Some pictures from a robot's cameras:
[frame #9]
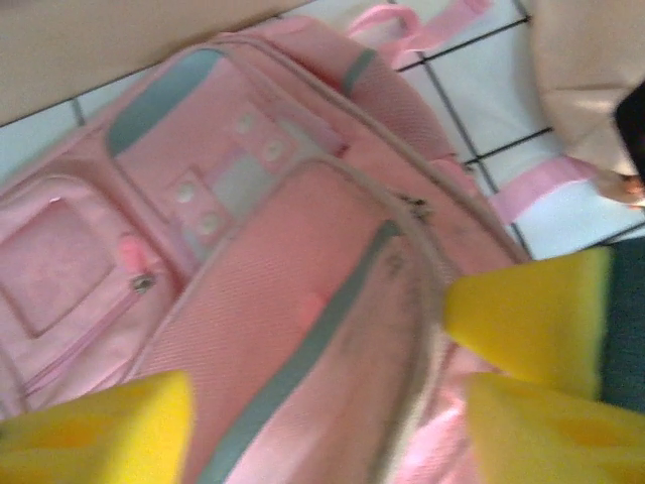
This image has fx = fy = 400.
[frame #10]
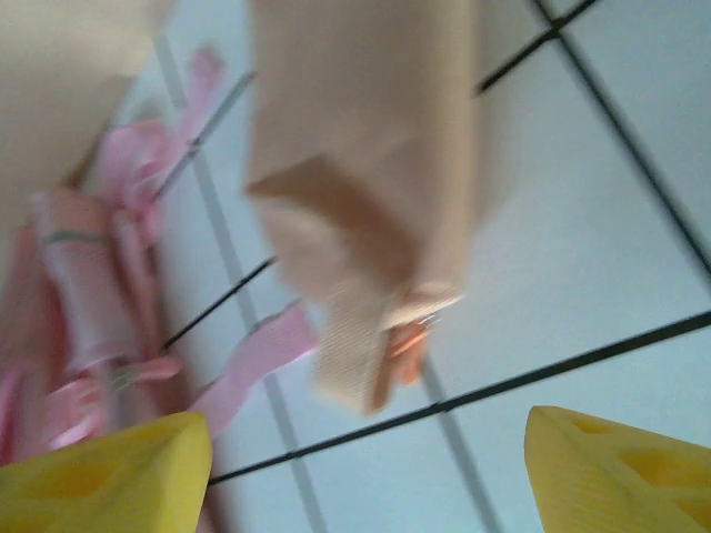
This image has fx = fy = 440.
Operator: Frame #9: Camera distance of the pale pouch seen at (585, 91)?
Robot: That's 11.9 in.
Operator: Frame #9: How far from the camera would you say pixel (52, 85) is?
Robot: Around 13.2 in.
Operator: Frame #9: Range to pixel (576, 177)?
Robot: The camera is 12.5 in from pixel (576, 177).
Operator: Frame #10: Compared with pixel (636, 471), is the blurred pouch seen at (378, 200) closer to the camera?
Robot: no
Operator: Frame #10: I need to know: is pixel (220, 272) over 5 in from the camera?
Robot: yes
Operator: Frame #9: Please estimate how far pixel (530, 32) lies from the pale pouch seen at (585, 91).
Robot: Straight line: 3.1 in.
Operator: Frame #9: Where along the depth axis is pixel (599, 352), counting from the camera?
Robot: It's roughly 3.1 in from the lens.
